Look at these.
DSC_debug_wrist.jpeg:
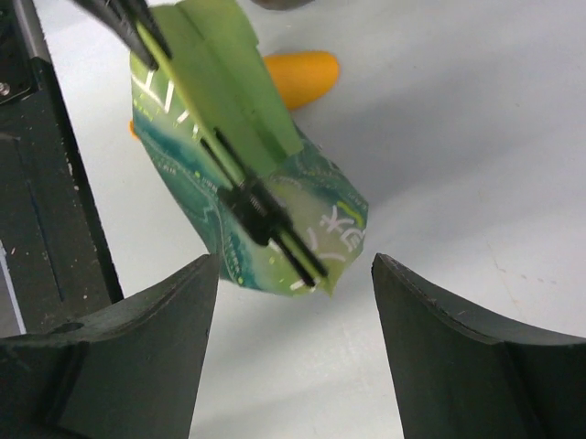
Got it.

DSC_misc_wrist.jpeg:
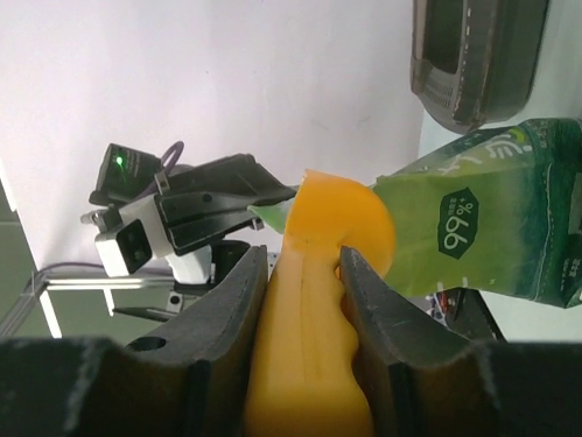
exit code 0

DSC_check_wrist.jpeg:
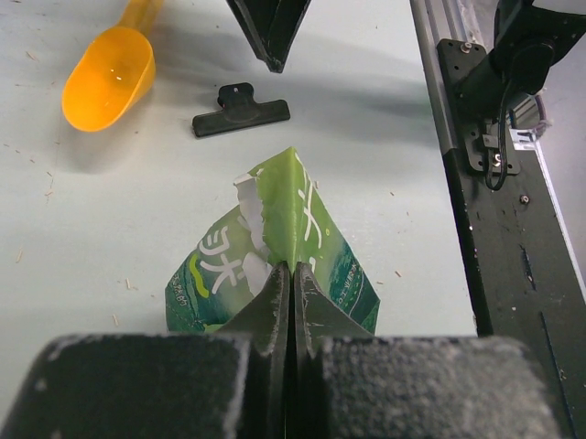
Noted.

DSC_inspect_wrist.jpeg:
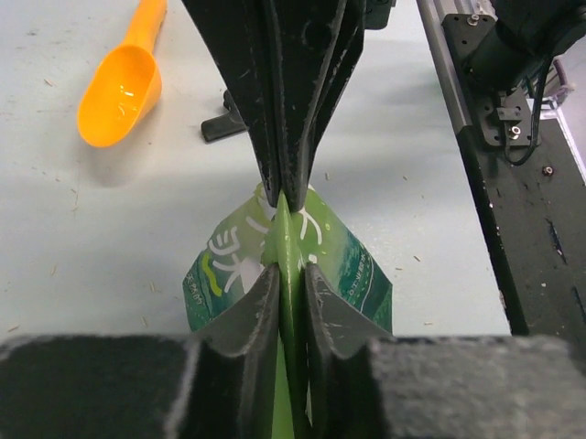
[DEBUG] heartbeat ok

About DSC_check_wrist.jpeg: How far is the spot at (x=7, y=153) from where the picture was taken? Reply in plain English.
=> The distance from the camera to the spot at (x=7, y=153) is 30.9 cm.
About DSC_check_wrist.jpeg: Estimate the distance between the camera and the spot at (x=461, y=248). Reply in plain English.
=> The camera is separated from the spot at (x=461, y=248) by 38.2 cm.
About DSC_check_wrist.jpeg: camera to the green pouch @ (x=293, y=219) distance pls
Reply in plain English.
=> Relative to the camera, the green pouch @ (x=293, y=219) sits at a depth of 15.3 cm.
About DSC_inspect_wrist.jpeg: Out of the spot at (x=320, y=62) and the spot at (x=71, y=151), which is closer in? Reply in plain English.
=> Weighing the spot at (x=320, y=62) against the spot at (x=71, y=151) for camera distance, the nearer is the spot at (x=320, y=62).
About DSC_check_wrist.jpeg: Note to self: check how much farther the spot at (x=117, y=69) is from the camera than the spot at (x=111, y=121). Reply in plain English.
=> Subtracting the depth of the spot at (x=111, y=121) from that of the spot at (x=117, y=69) gives 5.9 cm.
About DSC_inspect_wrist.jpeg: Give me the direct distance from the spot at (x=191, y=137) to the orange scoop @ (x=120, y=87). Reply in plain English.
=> The real-world distance between the spot at (x=191, y=137) and the orange scoop @ (x=120, y=87) is approximately 8.5 cm.
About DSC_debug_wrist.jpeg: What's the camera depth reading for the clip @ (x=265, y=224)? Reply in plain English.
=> The depth of the clip @ (x=265, y=224) is 18.3 cm.
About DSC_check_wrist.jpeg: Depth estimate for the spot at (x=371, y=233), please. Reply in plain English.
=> Measured from the camera, the spot at (x=371, y=233) is 35.9 cm away.
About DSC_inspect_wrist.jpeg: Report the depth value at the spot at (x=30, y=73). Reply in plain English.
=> The spot at (x=30, y=73) lies at roughly 37.6 cm from the camera.
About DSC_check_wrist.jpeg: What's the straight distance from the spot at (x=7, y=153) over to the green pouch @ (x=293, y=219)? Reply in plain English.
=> The 3D distance between the spot at (x=7, y=153) and the green pouch @ (x=293, y=219) comes to 30.2 cm.
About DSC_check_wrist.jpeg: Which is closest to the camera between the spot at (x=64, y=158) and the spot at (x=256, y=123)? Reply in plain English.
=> When the spot at (x=64, y=158) and the spot at (x=256, y=123) are compared by distance to the camera, the closer is the spot at (x=64, y=158).
